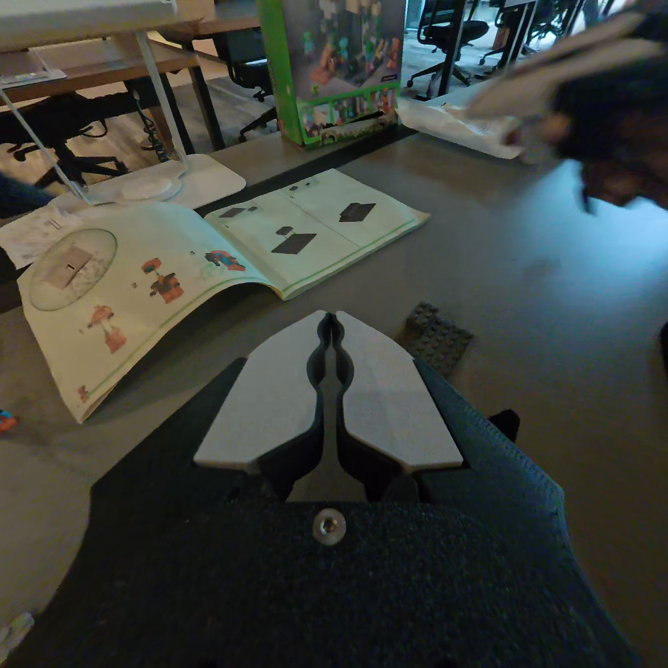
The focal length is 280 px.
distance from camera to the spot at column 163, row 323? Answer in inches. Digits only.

7.7

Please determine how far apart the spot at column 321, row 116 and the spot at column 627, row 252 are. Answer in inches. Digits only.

17.0

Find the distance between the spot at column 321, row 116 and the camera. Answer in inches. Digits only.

17.1

